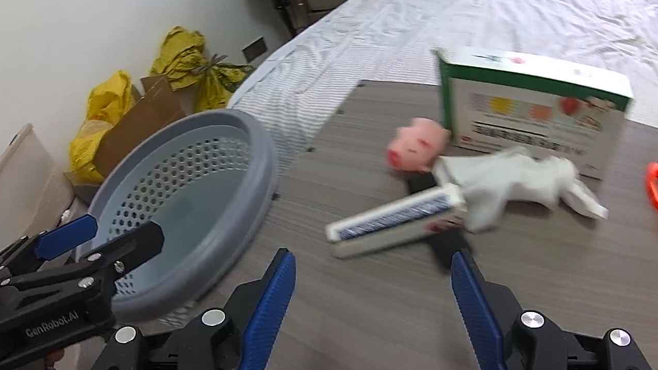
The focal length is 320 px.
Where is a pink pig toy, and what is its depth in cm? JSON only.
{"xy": [415, 147], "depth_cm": 22.1}
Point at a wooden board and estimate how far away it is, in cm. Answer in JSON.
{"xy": [372, 360], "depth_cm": 15.9}
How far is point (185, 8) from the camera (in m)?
1.095
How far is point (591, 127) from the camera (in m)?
0.173
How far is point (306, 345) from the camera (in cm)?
17.3
